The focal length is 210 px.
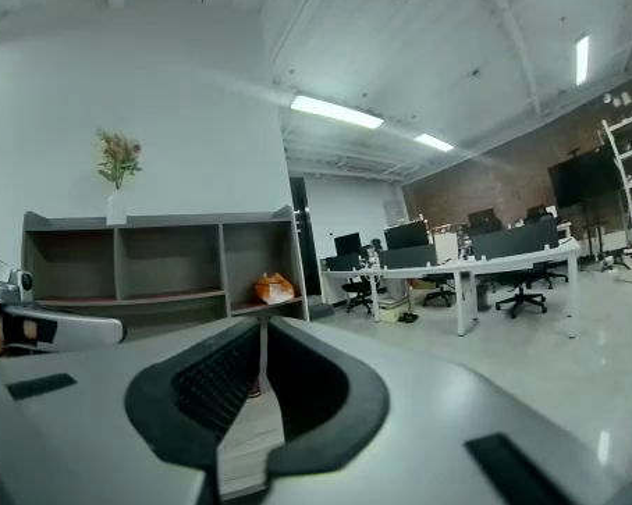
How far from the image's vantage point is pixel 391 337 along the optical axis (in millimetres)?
2709

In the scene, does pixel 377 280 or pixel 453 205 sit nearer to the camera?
pixel 377 280

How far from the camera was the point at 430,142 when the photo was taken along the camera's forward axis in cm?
337.6

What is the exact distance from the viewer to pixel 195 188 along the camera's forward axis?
2.333ft

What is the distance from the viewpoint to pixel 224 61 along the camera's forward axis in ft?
2.62

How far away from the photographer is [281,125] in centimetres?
268.7

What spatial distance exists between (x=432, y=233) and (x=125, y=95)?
3132mm

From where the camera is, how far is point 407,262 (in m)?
2.82

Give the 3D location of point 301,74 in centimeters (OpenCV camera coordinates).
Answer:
(-7.2, -192.8, 181.2)

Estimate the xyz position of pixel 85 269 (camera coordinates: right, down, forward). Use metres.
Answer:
(-0.739, 0.094, 0.445)

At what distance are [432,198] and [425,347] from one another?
4267mm

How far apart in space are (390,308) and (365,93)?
3075mm

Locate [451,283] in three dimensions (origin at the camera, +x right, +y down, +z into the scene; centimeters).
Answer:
(261.1, 64.1, 391.9)

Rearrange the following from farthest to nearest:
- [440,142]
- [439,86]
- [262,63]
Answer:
[440,142] → [439,86] → [262,63]

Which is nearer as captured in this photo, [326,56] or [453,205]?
[326,56]

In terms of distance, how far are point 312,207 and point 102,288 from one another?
13.872ft

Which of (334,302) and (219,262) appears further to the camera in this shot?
(334,302)

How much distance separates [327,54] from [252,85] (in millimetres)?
1394

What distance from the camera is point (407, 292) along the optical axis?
134.66 inches

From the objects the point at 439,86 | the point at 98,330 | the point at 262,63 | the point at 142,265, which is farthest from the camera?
the point at 439,86

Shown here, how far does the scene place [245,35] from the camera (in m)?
0.88

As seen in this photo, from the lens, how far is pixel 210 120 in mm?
752

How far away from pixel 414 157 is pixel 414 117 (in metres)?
1.89
